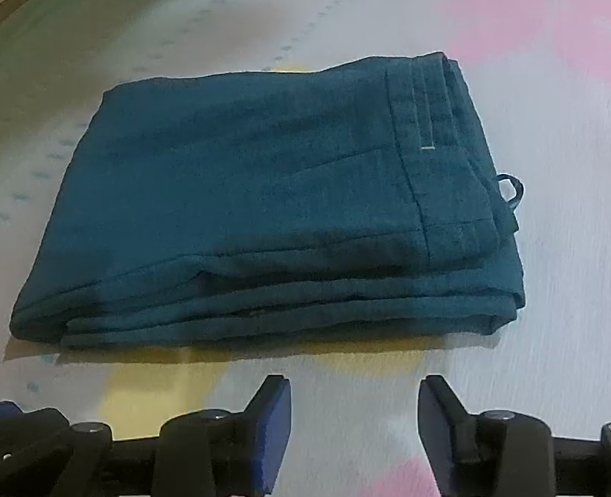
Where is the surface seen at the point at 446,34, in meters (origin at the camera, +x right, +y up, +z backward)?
(0.117, 0.183, -0.455)

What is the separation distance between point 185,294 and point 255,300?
0.130ft

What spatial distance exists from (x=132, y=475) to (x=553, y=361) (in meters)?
0.214

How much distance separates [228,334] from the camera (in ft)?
0.951

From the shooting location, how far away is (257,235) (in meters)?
0.292

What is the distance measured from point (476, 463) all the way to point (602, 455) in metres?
0.021

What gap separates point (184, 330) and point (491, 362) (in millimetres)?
155

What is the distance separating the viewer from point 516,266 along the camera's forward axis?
264 millimetres

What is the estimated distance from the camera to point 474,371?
252 mm

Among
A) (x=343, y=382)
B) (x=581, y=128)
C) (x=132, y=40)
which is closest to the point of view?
(x=343, y=382)

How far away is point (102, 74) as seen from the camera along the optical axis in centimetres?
56.2

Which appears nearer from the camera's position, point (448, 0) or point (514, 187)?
point (514, 187)

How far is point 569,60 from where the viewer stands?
0.395 m

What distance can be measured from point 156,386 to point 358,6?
0.410 meters

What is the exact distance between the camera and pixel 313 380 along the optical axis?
269mm

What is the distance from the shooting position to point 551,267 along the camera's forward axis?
0.913ft

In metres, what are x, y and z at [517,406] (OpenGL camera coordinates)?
(0.093, -0.070, -0.235)

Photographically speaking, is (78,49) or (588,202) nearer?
(588,202)

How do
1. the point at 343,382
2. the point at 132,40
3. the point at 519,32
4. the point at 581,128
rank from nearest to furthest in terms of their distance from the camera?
the point at 343,382 < the point at 581,128 < the point at 519,32 < the point at 132,40

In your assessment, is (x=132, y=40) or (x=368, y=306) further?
(x=132, y=40)

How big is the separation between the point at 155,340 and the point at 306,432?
0.318 ft

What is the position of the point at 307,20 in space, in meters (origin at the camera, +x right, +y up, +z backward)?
(-0.001, 0.221, -0.527)

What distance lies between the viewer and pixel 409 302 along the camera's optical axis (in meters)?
0.264
